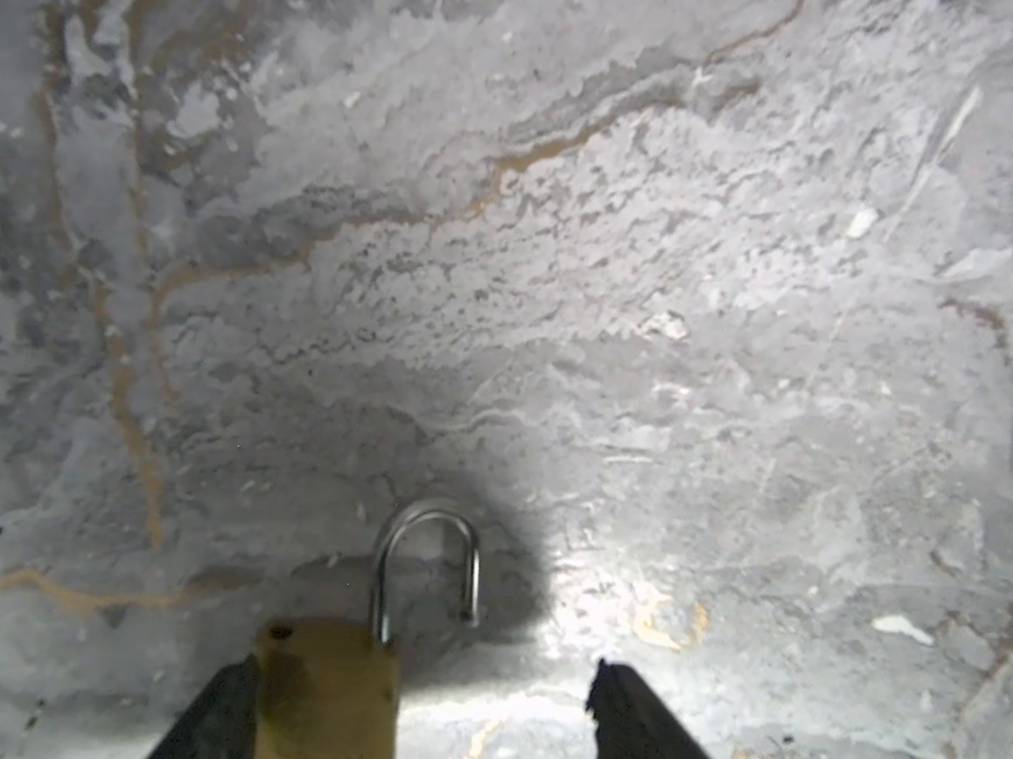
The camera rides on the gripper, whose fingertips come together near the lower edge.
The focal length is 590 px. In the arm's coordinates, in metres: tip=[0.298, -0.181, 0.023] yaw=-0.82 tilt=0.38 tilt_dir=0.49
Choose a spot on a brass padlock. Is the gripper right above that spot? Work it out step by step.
Brass padlock: pixel (324, 661)
Spot straight below the gripper: (416, 659)
Error right in the image: about -0.016 m
Error up in the image: about 0.005 m
Image right, in the arm's axes = (cos(yaw), sin(yaw)) = (cos(-0.82), sin(-0.82)) = (0.682, -0.731)
Image up, in the arm's axes = (-sin(yaw), cos(yaw)) = (0.731, 0.682)
Move = error right * image right + error up * image up = -0.016 * (0.682, -0.731) + 0.005 * (0.731, 0.682) = (-0.007, 0.015) m
Target = tip + move = (0.298, -0.181) + (-0.007, 0.015) = (0.291, -0.166) m
Length of the move = sqrt((-0.007)^2 + 0.015^2) = 0.017 m
Lined up (within 0.02 m)? 0.017 < 0.02, so yes
